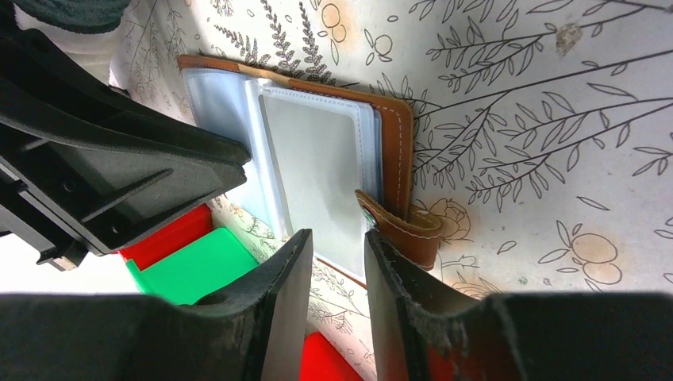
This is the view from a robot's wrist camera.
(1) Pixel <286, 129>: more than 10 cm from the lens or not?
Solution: Yes
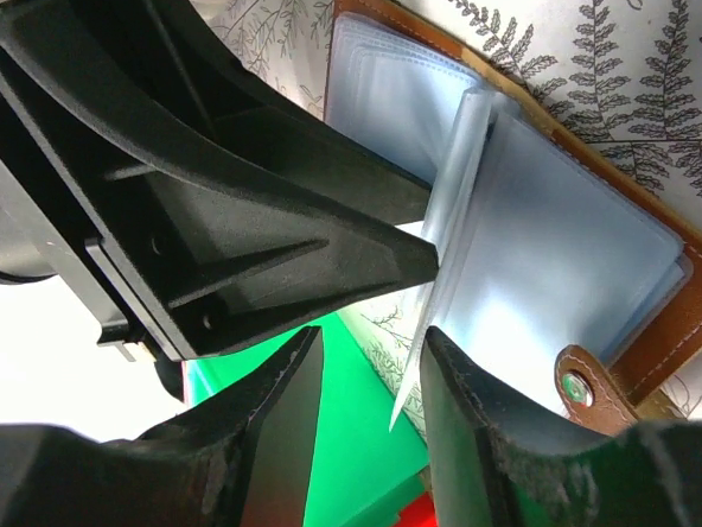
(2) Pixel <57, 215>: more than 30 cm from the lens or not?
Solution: No
